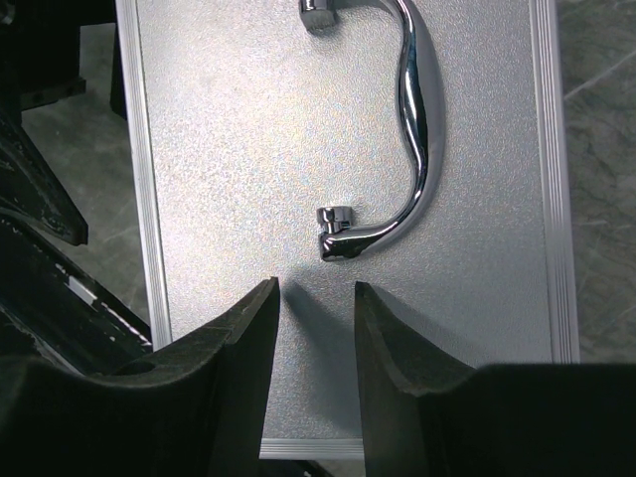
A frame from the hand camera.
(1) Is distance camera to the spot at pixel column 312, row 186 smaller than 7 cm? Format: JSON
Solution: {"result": false}
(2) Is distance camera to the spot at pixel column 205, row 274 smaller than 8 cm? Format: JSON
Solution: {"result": false}
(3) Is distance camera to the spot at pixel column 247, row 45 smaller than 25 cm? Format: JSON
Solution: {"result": true}
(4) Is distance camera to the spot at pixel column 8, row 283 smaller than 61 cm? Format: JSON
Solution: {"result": true}
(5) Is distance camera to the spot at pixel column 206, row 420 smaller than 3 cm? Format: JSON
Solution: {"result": false}
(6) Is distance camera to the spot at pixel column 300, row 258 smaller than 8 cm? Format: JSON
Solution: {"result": false}
